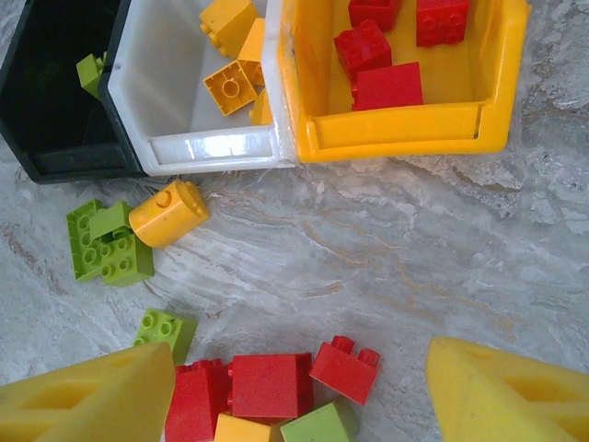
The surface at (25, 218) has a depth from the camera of 343mm.
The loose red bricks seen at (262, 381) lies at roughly 196mm from the camera.
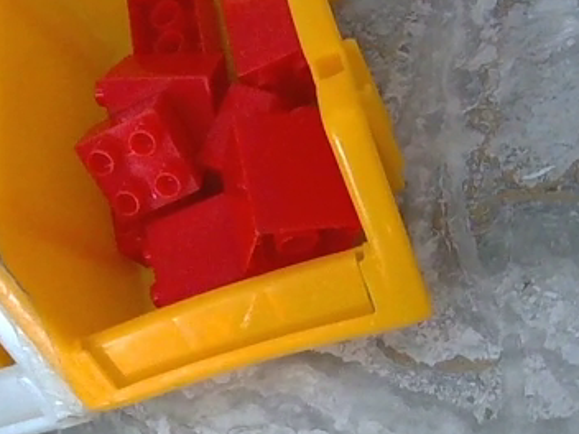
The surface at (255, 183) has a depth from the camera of 180mm.
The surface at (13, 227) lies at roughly 197mm from the camera.
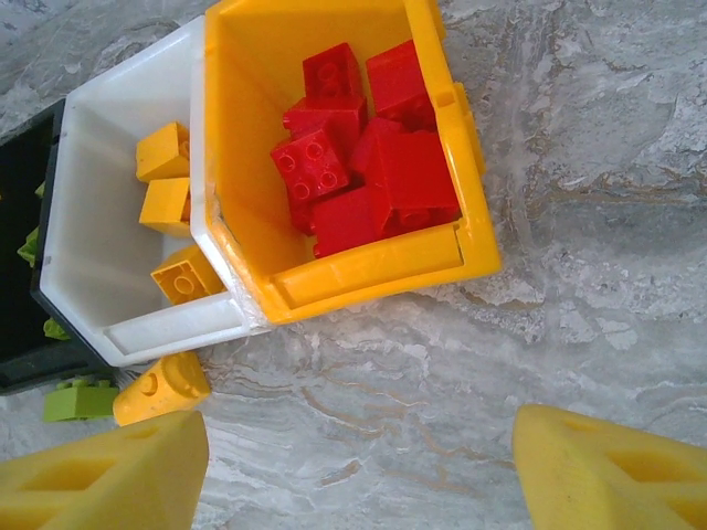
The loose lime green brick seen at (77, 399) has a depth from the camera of 276mm.
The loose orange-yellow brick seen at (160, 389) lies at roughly 252mm from the camera.
